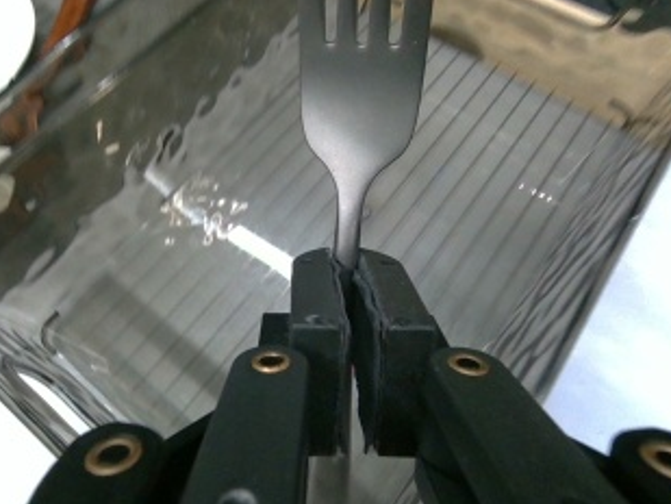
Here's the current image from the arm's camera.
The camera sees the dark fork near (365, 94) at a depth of 3.6 inches.
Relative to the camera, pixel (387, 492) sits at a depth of 6.6 inches.
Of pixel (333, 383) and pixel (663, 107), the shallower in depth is pixel (333, 383).
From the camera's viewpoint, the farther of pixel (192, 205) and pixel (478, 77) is pixel (478, 77).
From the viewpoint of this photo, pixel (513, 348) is 6.3 inches away.
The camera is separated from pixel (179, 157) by 7.9 inches.
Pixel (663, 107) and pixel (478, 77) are 3.2 inches apart.
